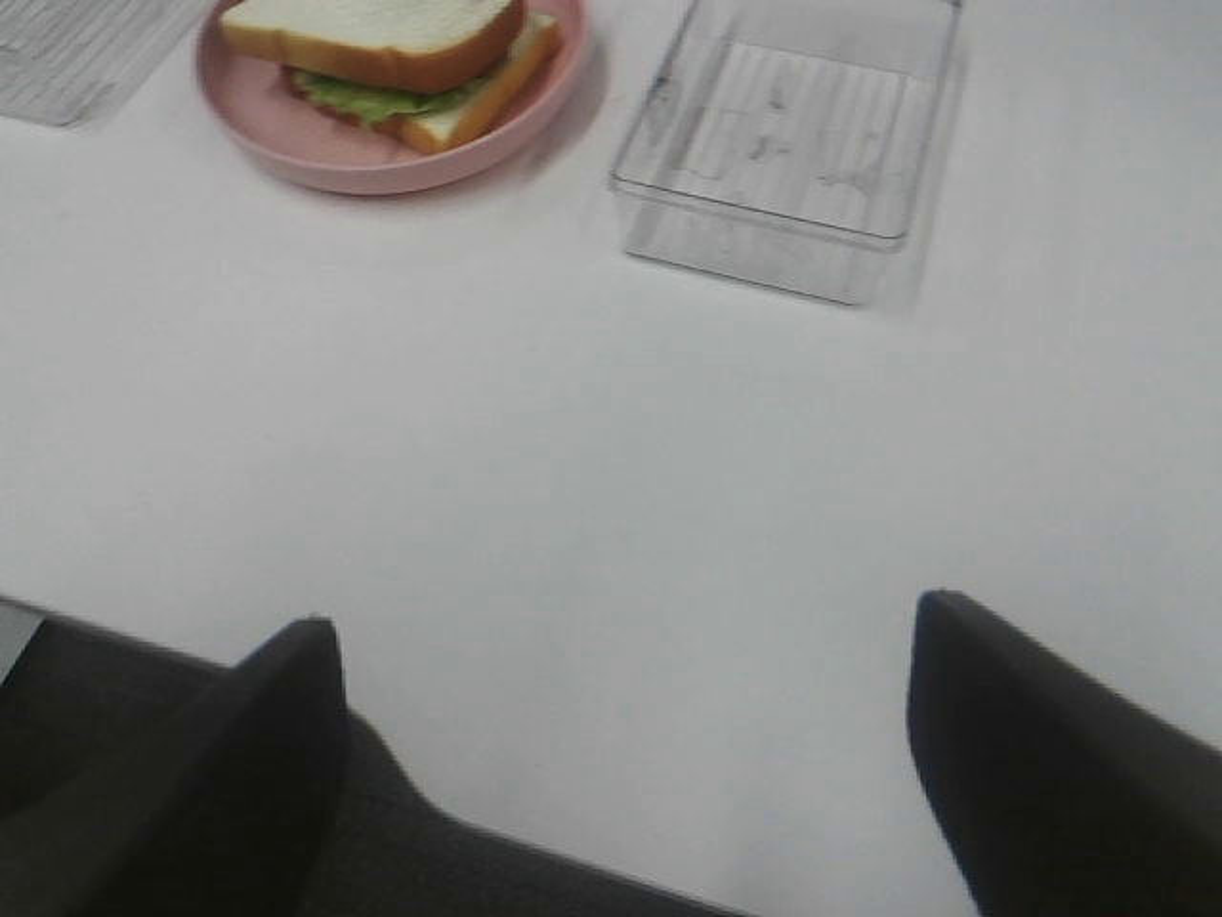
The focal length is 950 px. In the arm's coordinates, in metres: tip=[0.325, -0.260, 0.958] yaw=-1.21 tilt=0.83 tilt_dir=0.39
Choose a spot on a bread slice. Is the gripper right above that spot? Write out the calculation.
Bread slice: pixel (422, 46)
Spot straight below the gripper: (609, 819)
Offset right in the image ≈ -0.087 m
Offset up in the image ≈ 0.333 m
Image right, in the arm's axes = (cos(yaw), sin(yaw)) = (cos(-1.21), sin(-1.21)) = (0.353, -0.936)
Image up, in the arm's axes = (-sin(yaw), cos(yaw)) = (0.936, 0.353)
Move = offset right × image right + offset up × image up = -0.087 × (0.353, -0.936) + 0.333 × (0.936, 0.353) = (0.281, 0.199) m
Goal = tip + move = (0.325, -0.260) + (0.281, 0.199) = (0.606, -0.061) m
Distance to move = √(0.281² + 0.199²) = 0.344 m
Lined up (within 0.02 m)? 0.344 ≥ 0.02, so no
